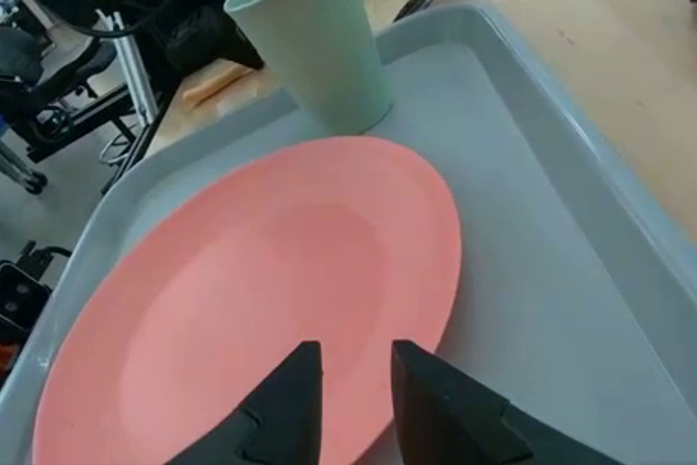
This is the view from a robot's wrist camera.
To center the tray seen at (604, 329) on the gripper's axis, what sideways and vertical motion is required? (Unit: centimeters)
Right: 9.0 cm, then down: 2.2 cm
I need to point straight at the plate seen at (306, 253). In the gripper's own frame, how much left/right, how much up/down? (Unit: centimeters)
Left: 1.7 cm, then down: 2.9 cm
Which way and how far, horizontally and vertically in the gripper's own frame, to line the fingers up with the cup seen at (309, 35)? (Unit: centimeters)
Left: 1.5 cm, then up: 8.5 cm
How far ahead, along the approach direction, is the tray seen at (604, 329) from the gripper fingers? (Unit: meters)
0.059 m
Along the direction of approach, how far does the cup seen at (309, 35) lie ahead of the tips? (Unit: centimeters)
21.1 cm
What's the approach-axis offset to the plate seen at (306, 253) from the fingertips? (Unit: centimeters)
16.6 cm
